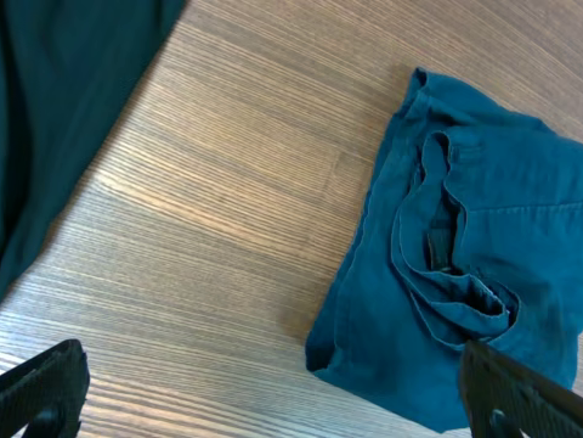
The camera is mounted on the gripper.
Distance of the surface at (213, 232) from the lens? -> 293 mm
What's the depth of the surface at (188, 226) in this frame? -> 286 mm
camera to the surface at (392, 376) distance pls -> 313 mm
How far is it from the surface at (432, 410) over to the surface at (392, 376)? -> 55 mm
what depth is the surface at (432, 410) at -> 330 mm
